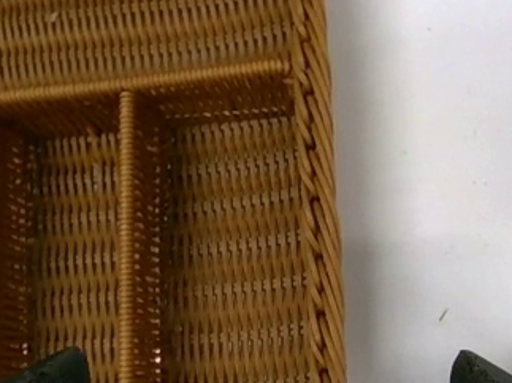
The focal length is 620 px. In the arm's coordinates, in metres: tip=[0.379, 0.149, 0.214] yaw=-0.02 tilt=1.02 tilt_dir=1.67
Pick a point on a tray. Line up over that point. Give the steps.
Tray: pixel (72, 149)
Where the gripper would land: (336, 368)
Error right in the picture ≈ -0.165 m
Error up in the picture ≈ 0.131 m
Picture right, in the arm's axes = (cos(yaw), sin(yaw)) = (cos(-0.02), sin(-0.02)) = (1.000, -0.020)
Picture up, in the arm's axes = (-sin(yaw), cos(yaw)) = (0.020, 1.000)
Move = error right · picture right + error up · picture up = -0.165 · (1.000, -0.020) + 0.131 · (0.020, 1.000) = (-0.162, 0.134) m
Target = tip + move = (0.379, 0.149) + (-0.162, 0.134) = (0.217, 0.283) m
Length of the move = √((-0.162)² + 0.134²) = 0.210 m
Lined up before moving (within 0.02 m)? 0.210 ≥ 0.02, so no
